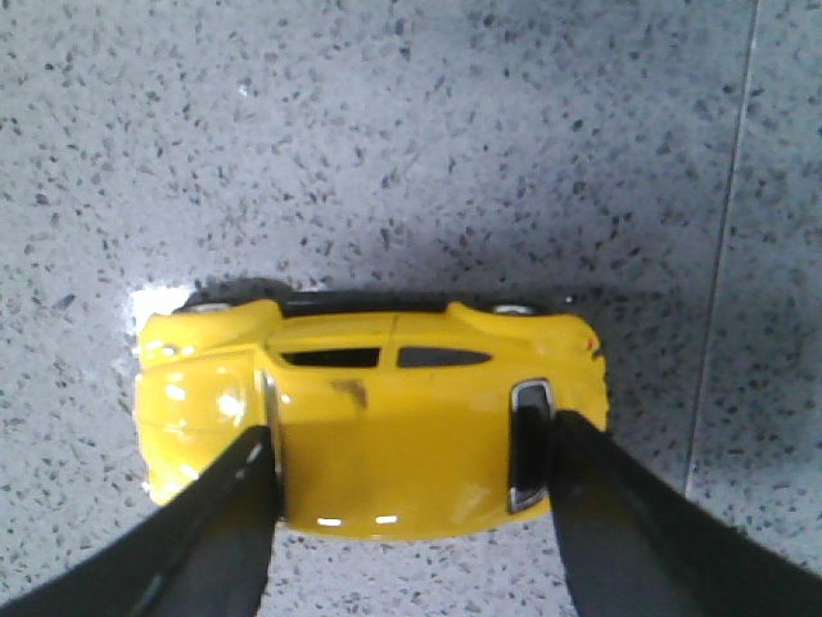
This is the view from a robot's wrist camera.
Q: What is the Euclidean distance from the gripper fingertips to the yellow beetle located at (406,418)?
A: 10 millimetres.
